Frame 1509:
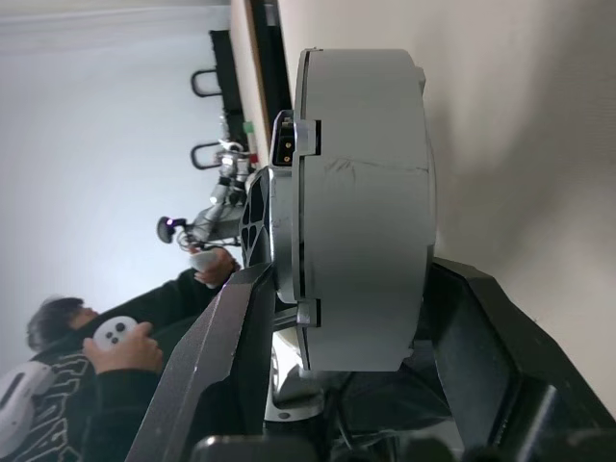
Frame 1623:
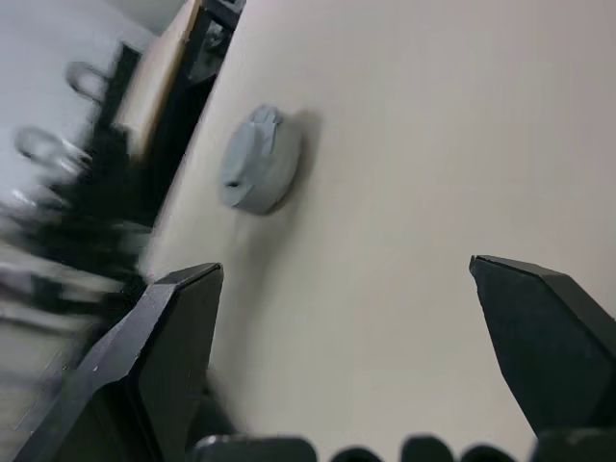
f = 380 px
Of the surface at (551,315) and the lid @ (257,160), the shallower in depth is the surface at (551,315).
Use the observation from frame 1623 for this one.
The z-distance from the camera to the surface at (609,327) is 0.065 m.
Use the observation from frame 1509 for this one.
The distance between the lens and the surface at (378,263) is 0.083 m.
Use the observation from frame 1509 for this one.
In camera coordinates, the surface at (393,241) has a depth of 0.082 m.
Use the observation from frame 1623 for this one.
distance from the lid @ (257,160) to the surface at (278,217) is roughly 0.047 m
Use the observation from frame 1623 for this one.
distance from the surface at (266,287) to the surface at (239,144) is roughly 0.122 m
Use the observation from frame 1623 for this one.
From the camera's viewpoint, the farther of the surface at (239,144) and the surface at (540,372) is the surface at (239,144).
